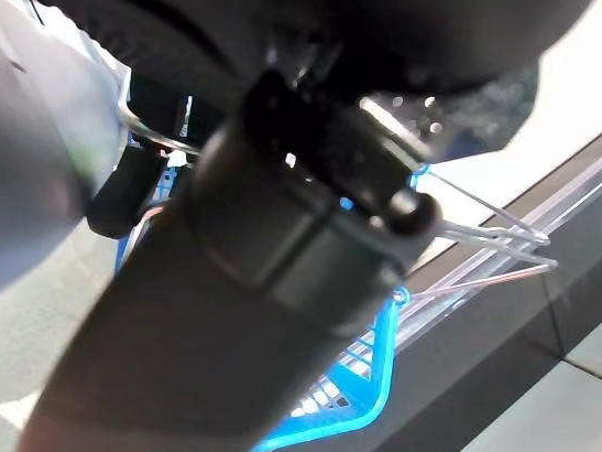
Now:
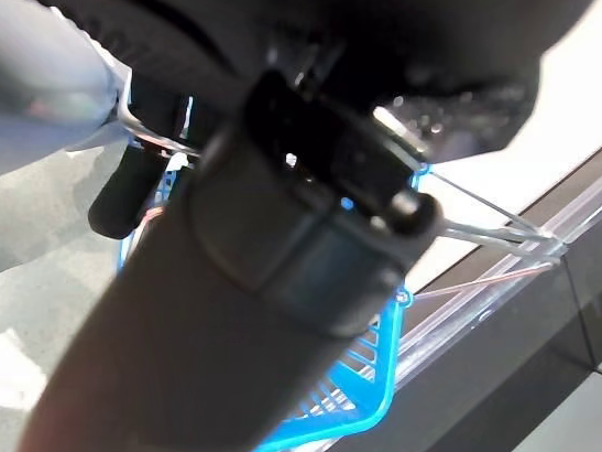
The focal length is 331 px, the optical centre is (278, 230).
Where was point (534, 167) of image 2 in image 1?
[515, 165]
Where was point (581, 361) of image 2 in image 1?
[550, 350]
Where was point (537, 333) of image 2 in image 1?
[508, 322]
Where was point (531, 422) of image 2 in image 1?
[499, 405]
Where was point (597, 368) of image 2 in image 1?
[564, 358]
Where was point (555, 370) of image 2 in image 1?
[524, 358]
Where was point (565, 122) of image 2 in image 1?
[547, 123]
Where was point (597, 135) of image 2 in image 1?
[578, 136]
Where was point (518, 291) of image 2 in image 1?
[491, 282]
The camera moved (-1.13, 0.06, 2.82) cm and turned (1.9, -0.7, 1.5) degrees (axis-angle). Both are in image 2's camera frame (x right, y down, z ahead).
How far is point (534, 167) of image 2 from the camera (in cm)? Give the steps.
Same point in image 1: (515, 165)
Lens distortion: small
With the camera's turn undone = (515, 165) rotated by (-1.9, 0.7, -1.5) degrees = (518, 170)
Disparity in x = 518 − 534 = -16 px
Pixels from centre = 518 − 278 = 240 px
Depth = (focal length × move right − pixels from centre × move ahead) ÷ disparity = (331 × (-1.13) − 240 × 2.82) ÷ (-16) = (-374.03 − 676.8) ÷ (-16) = -1050.83 ÷ (-16) = 65.7 cm
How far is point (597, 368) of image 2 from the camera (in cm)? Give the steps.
Same point in image 1: (564, 358)
Lens distortion: too large to triangulate
Estimated depth ≈ 61.4 cm
